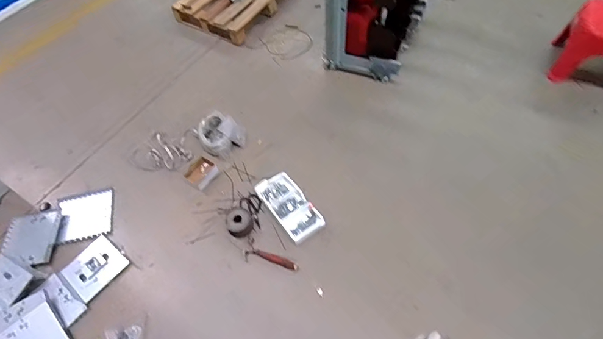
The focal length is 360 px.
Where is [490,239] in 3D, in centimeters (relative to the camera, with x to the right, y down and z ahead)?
(96.1, 35.8, 189.5)

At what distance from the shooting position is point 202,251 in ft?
4.97

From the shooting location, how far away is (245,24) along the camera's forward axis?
222.6 centimetres

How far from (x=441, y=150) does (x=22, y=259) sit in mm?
2035

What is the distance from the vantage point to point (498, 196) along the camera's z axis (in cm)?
186.8

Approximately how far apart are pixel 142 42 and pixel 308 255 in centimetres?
179.3

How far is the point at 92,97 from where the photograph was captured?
228.6 centimetres

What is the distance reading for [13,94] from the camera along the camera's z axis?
205.7 cm

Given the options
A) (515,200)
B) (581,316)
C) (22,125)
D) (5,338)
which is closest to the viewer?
(5,338)

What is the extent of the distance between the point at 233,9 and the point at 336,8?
2.639ft

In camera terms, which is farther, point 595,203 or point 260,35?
point 260,35

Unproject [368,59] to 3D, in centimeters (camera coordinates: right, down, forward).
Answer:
(35.5, -58.7, 193.6)

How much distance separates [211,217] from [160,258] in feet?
0.86

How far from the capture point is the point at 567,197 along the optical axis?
1738 millimetres

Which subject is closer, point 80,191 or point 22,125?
point 80,191

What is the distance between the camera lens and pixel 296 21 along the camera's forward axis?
87.85 inches

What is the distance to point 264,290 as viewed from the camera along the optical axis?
4.734 ft

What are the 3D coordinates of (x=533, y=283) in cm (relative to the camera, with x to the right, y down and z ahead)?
(108.8, 53.7, 176.0)

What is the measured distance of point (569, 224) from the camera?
5.690ft

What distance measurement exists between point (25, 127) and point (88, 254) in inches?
43.84

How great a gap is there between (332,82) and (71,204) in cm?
146.6

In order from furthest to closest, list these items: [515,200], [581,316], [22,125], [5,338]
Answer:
[22,125], [515,200], [581,316], [5,338]
